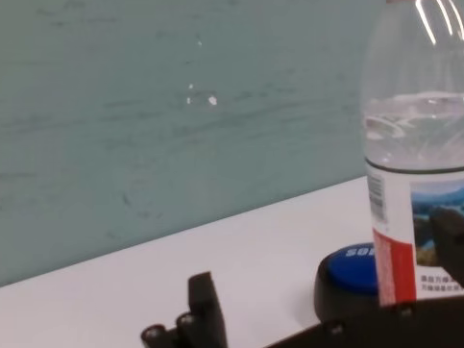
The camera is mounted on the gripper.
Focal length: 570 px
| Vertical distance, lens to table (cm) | 21.6 |
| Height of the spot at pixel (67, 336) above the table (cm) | 0.0 |
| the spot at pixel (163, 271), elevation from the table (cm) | 0.0 |
